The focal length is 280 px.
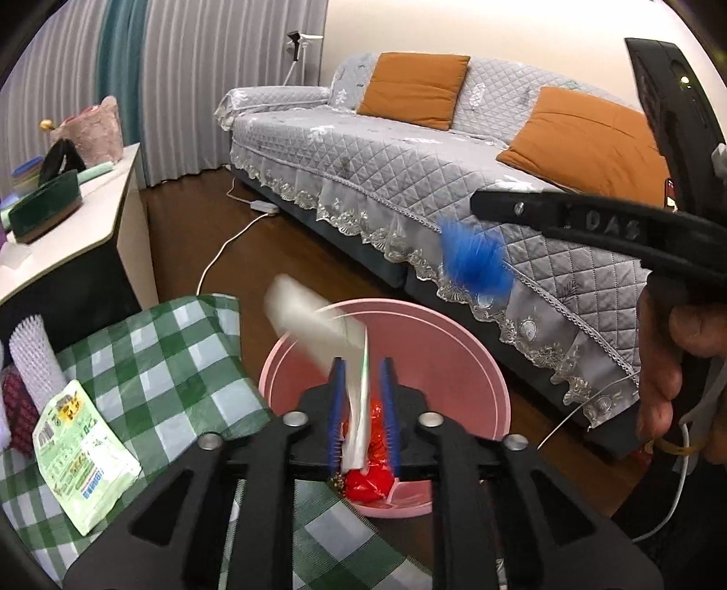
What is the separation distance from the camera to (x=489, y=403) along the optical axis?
10.58 inches

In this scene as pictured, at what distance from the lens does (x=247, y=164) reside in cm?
116.5

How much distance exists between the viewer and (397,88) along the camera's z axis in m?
1.018

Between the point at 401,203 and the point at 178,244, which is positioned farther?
the point at 178,244

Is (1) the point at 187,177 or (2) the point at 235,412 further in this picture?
(1) the point at 187,177

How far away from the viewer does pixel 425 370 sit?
0.373 meters

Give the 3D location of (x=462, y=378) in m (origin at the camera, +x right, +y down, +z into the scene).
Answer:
(0.123, 0.103, 0.323)

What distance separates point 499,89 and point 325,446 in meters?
1.294

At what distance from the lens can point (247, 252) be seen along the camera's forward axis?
90.2 cm

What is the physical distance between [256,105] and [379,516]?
1728 mm

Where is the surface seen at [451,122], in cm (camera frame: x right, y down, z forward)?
(38.3, -75.5, 100.5)

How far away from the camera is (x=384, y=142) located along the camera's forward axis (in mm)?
561

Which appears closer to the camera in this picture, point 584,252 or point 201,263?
point 584,252

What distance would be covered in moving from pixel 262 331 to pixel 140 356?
17.71 inches

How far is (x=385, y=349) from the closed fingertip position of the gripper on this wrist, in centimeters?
25.3

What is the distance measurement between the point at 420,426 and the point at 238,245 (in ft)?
3.296

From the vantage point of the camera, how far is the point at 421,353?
1.193ft

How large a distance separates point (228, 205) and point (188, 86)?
1.097m

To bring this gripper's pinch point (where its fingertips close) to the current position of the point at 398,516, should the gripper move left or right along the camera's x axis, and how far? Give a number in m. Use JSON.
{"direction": "right", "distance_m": 0.025}

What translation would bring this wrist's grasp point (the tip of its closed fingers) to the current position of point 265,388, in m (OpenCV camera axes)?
(-0.090, 0.050, 0.105)

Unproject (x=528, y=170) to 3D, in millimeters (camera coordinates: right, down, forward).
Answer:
(368, -282, 502)

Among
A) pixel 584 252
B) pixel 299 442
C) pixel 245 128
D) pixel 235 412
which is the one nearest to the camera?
pixel 299 442

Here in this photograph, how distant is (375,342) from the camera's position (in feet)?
1.217

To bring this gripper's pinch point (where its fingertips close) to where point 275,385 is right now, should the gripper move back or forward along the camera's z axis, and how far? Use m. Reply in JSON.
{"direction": "forward", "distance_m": 0.124}

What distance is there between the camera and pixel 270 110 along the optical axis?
50.40 inches

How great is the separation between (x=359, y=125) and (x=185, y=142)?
1.525 metres

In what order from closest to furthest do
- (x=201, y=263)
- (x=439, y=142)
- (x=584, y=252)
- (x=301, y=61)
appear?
(x=584, y=252) < (x=439, y=142) < (x=201, y=263) < (x=301, y=61)
